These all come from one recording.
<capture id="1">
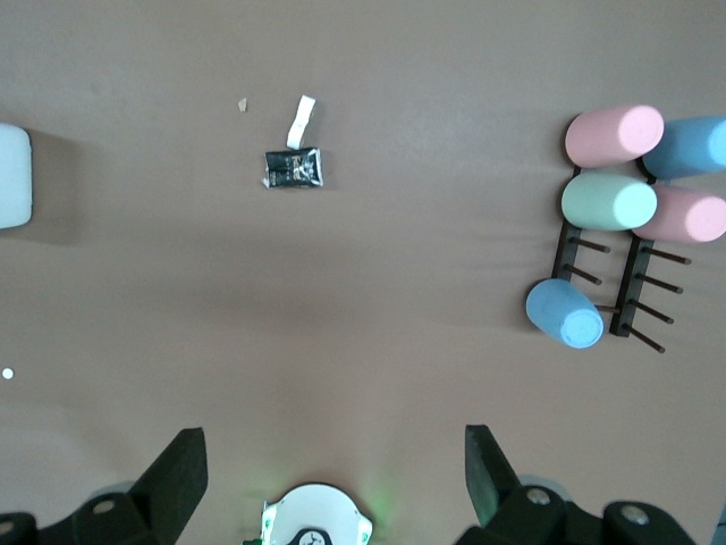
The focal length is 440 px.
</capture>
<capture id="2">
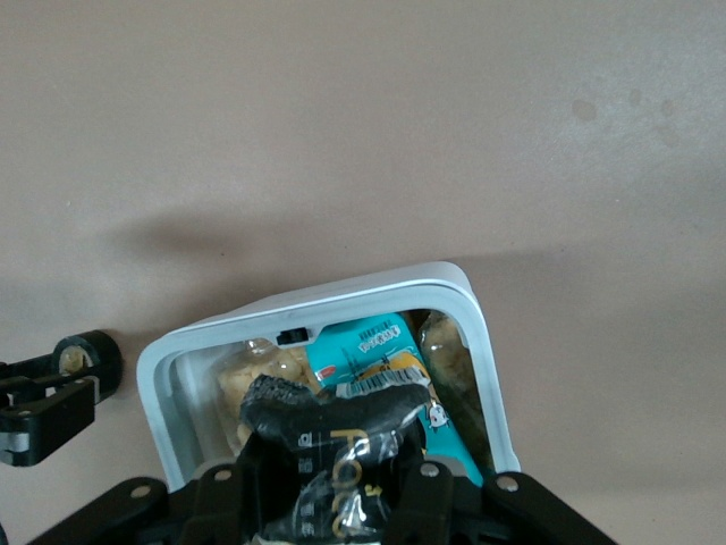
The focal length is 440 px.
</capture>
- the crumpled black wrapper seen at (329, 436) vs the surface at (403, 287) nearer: crumpled black wrapper seen at (329, 436)
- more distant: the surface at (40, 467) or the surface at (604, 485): surface at (40, 467)
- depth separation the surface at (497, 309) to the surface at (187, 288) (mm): 43
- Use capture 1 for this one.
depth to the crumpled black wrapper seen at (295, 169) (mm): 614
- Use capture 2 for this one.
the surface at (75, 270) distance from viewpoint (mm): 337
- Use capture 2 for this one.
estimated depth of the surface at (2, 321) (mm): 359
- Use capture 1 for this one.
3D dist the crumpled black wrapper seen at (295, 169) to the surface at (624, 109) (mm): 414
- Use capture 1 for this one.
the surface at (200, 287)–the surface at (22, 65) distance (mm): 392
